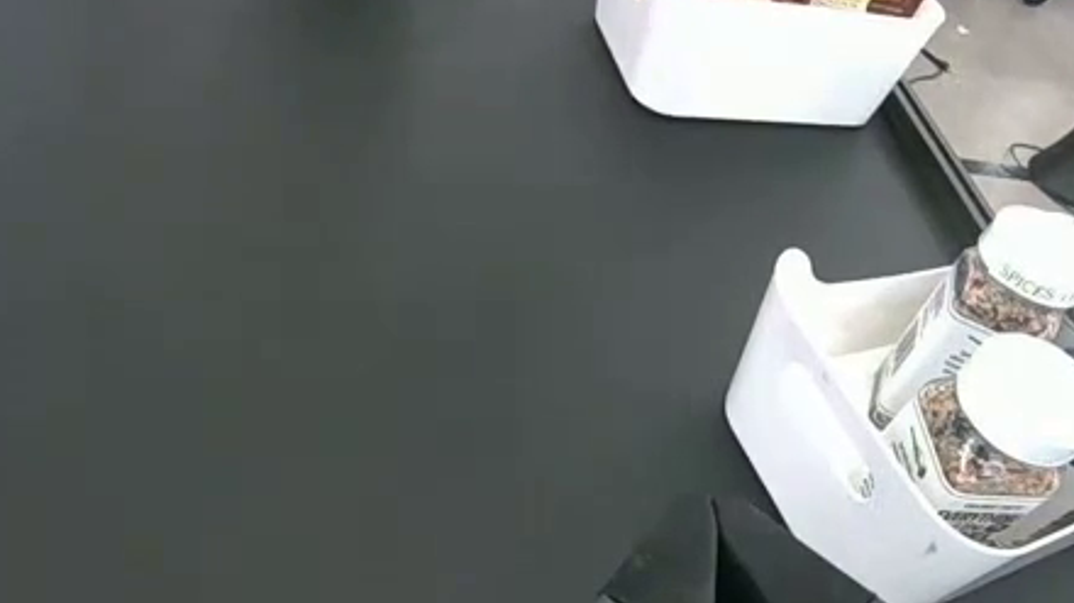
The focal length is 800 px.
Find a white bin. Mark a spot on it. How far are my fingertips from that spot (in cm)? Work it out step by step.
Where the fingertips would meet: pixel (711, 527), depth ≈ 10.9 cm
White bin: pixel (721, 57), depth ≈ 46.0 cm
Ahead = object depth − fingertip depth = 46.0 − 10.9 = 35.1 cm
Right of the fingertips ≈ 4.0 cm
Down from the fingertips ≈ -21.3 cm
Straight-line distance = √(ahead² + right² + down²) = √(35.1² + 4.0² + (-21.3)²) = 41.3 cm
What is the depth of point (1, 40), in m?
0.371
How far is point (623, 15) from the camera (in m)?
0.486
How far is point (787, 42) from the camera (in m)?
0.465
